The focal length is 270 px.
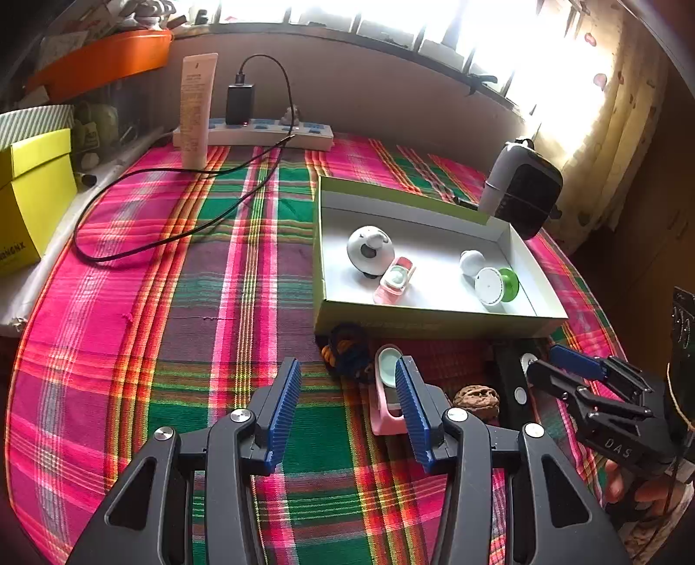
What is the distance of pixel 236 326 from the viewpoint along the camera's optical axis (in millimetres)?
156

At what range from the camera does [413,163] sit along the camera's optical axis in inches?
17.02

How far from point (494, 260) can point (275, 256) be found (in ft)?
0.79

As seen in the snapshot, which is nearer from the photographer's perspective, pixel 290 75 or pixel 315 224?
pixel 315 224

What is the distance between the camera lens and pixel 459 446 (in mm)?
63

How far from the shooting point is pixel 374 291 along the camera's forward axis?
0.20 meters

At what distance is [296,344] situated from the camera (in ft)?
0.52

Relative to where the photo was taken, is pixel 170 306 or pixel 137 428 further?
pixel 170 306

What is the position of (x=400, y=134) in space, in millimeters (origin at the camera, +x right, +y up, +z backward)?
(119, 361, -515)

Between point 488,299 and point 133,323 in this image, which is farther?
point 488,299

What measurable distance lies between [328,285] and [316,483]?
0.427ft

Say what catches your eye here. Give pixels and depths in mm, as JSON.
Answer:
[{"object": "pink clip", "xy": [386, 407], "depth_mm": 126}]

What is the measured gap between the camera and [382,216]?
0.27 m

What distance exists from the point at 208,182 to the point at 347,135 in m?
0.32

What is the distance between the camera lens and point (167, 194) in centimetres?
21.9

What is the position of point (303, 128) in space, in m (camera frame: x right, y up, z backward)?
(-0.068, 0.259, -0.354)

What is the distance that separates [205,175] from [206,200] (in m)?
0.06

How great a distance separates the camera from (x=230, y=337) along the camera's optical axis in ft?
0.49
